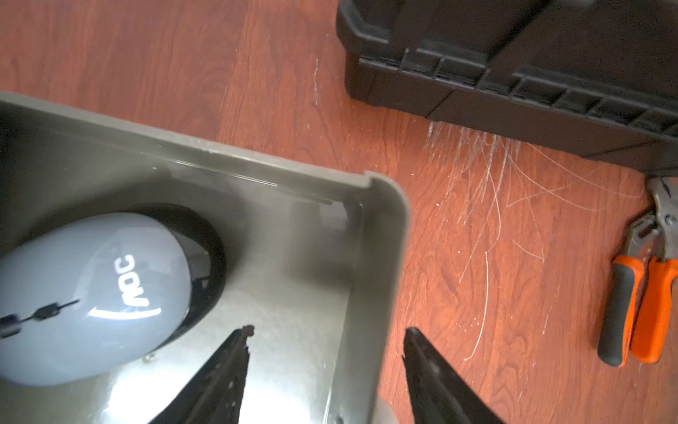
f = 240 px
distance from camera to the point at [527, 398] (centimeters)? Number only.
26.3
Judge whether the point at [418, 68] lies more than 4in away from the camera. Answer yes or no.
Yes
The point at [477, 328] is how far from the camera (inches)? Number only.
10.5
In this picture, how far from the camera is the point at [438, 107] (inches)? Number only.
9.2
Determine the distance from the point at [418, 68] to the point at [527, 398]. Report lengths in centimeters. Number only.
34.3
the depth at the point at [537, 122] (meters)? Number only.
0.215
